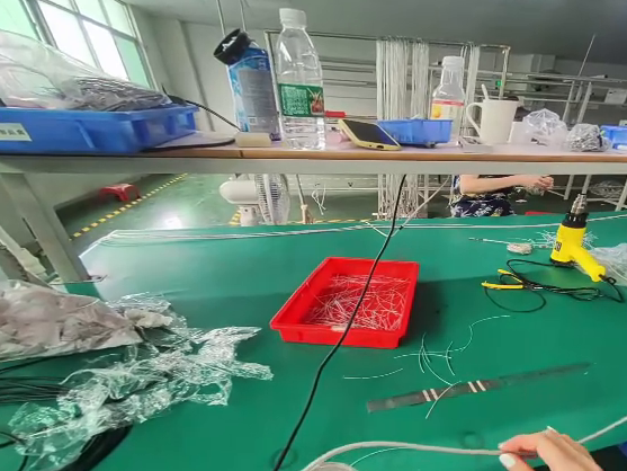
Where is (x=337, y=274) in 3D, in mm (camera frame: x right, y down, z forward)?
(67, 138, 981)

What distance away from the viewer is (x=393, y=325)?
0.720 metres

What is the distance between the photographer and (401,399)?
0.522 m

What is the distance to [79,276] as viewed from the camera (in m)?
1.060

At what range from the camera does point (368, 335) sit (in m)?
0.645

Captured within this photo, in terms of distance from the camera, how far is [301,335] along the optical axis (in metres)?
0.692

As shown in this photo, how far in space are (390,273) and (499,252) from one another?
0.409 meters

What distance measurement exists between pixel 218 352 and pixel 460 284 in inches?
22.53

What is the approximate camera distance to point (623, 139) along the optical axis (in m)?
0.784

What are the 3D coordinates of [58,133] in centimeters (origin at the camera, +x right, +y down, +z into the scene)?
(-26.9, -14.6, 52.7)

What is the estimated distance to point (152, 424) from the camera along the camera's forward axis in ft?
1.813

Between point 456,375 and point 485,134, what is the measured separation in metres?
0.695

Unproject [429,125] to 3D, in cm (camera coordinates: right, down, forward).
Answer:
(20.9, -26.3, 65.1)

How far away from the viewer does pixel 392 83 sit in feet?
7.656

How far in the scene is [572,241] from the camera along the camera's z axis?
3.014 ft
